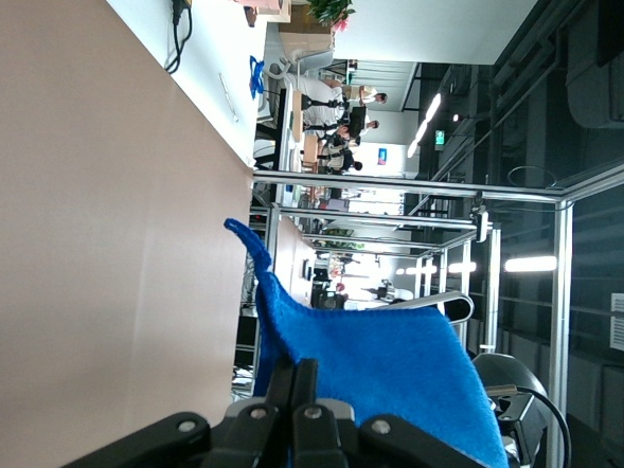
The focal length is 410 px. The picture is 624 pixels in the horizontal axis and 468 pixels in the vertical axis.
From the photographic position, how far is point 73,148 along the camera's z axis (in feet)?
1.908

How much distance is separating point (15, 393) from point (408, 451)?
57.5 cm

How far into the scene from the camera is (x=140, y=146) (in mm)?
760

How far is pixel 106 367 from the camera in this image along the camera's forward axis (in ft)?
2.269

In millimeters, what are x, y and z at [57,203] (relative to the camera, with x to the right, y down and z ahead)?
(-342, -40, 556)

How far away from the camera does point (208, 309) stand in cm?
119.2

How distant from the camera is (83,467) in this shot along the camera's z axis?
9.4cm

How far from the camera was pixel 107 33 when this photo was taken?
642 millimetres

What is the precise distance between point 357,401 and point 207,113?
102.2 centimetres

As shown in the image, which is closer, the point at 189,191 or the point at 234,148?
the point at 189,191

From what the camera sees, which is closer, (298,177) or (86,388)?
(86,388)

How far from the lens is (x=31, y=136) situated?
1.657 feet

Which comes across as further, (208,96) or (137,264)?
(208,96)

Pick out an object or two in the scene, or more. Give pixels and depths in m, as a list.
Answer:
- towel (403, 376): 0.187 m

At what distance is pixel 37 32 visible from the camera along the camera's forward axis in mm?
507

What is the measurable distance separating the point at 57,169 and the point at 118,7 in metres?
0.300

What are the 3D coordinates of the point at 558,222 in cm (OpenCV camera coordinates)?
(87.8, -4.0, 143.2)

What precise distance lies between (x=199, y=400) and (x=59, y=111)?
88.1cm
